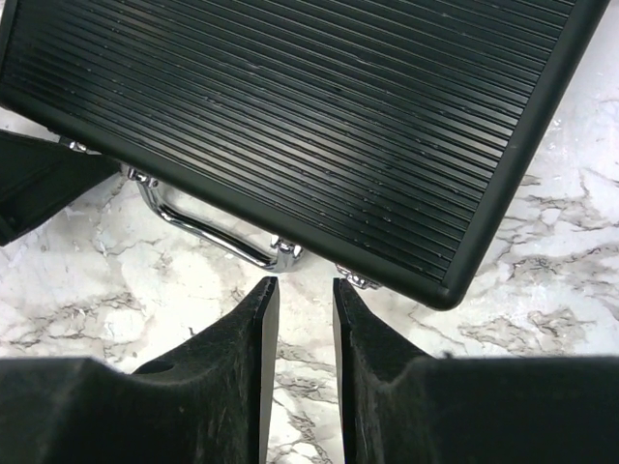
The camera is separated from the point at <0, 289> by 34.6 centimeters.
The camera is separated from the point at <440, 157> by 19.2 centimeters.
The camera is separated from the point at <79, 420> by 3.4 centimeters.
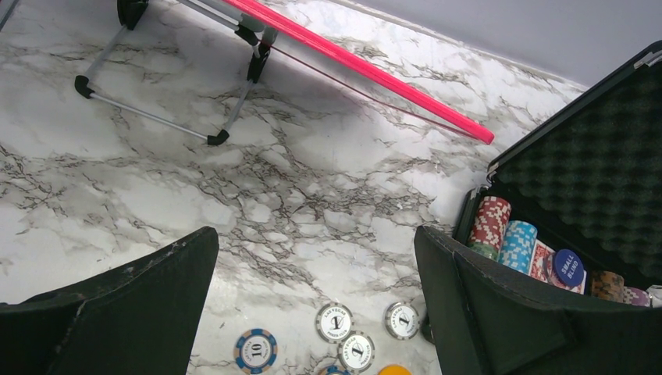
The camera is separated from the point at <594, 46> by 56.6 centimeters.
The camera is separated from the point at <187, 183> by 35.4 centimeters.
The camera is separated from the point at <92, 310> by 7.0 centimeters.
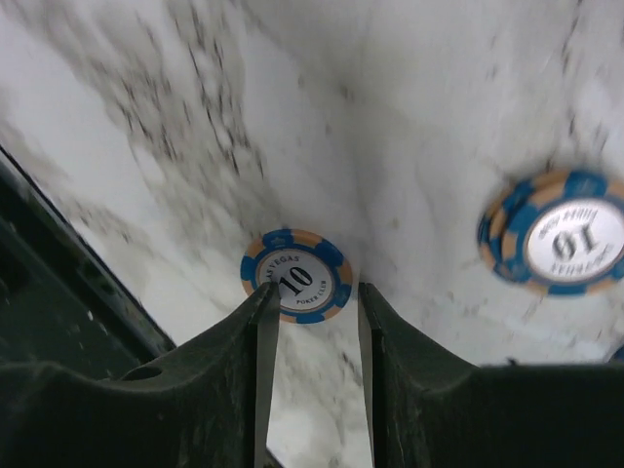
The camera is separated from the point at <496, 135> by 11.4 centimeters.
The camera is separated from the point at <100, 111> by 13.2 centimeters.
The camera is separated from the point at <132, 241> by 15.8 centimeters.
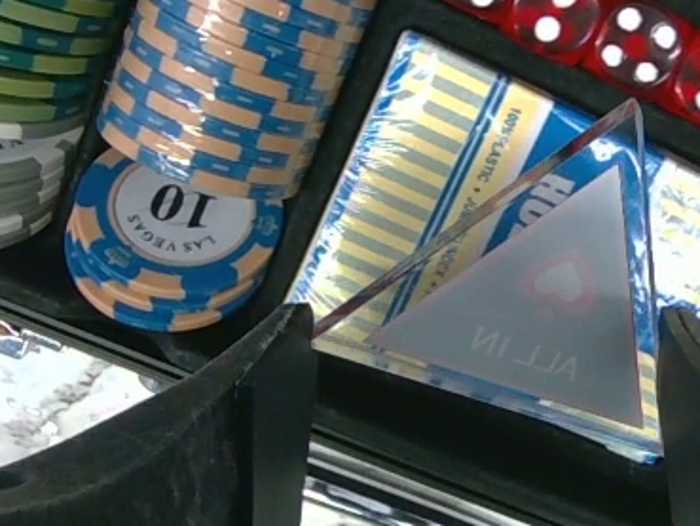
The camera is separated from the point at <336, 169> by 17.1 centimeters.
The camera is separated from the point at <520, 308> by 15.0 centimeters.
The camera is separated from the point at <251, 179> by 15.7 centimeters.
